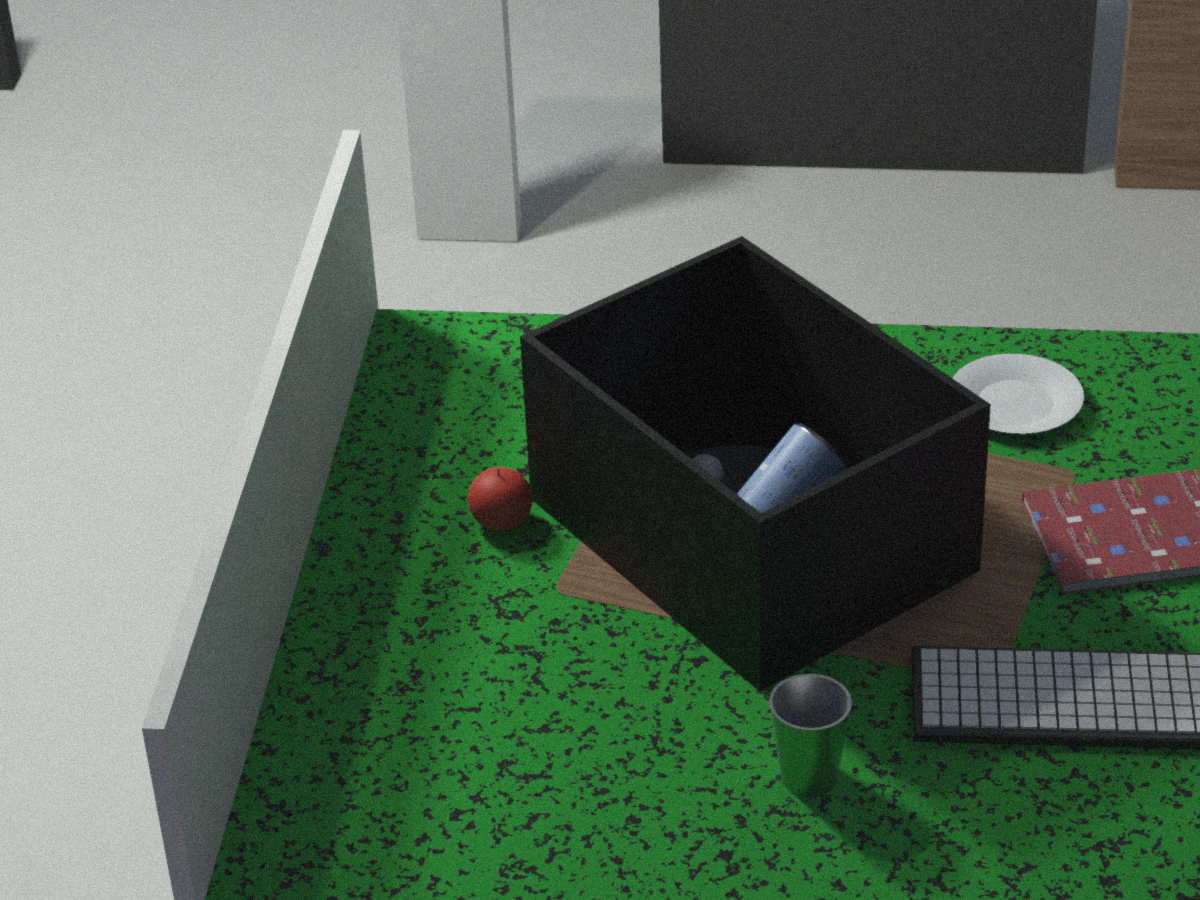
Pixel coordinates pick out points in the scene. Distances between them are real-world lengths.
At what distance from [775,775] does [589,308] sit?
22.17 inches

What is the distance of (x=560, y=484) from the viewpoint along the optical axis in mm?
2978

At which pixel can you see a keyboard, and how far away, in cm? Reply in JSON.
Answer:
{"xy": [1056, 697], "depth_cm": 275.1}

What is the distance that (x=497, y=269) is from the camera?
4.711 meters

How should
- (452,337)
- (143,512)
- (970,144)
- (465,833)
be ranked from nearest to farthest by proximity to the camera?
(465,833) → (452,337) → (143,512) → (970,144)

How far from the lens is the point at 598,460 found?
288.3 centimetres

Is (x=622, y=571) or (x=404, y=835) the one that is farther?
(x=622, y=571)

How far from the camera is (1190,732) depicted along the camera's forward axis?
2.703 m

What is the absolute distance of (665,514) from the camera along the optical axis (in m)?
2.809

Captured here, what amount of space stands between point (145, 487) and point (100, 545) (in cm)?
14.7

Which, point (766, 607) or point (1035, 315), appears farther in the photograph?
point (1035, 315)

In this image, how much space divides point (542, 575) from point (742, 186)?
2055 mm

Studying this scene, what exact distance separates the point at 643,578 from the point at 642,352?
27.3 centimetres

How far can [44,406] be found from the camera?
4447 mm

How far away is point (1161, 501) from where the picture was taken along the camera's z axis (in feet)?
9.802

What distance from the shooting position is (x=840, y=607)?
2.808m

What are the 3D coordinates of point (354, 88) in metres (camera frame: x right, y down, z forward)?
(-0.462, -0.680, 5.211)

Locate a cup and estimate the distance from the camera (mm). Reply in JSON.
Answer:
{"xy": [810, 731], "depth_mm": 2606}

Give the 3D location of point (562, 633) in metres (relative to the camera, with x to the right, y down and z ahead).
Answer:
(-0.039, 0.190, 2.876)
